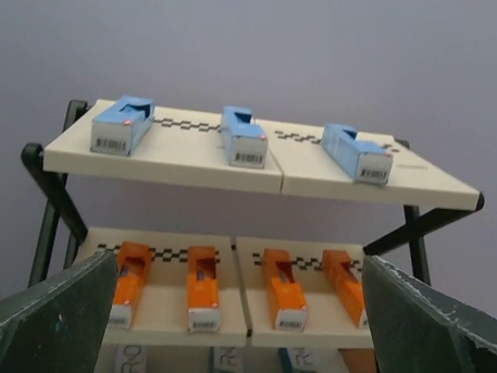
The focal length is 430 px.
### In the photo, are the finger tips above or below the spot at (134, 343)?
above

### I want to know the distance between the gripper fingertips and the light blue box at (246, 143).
28.2 cm

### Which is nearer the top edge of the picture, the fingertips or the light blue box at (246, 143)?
the light blue box at (246, 143)

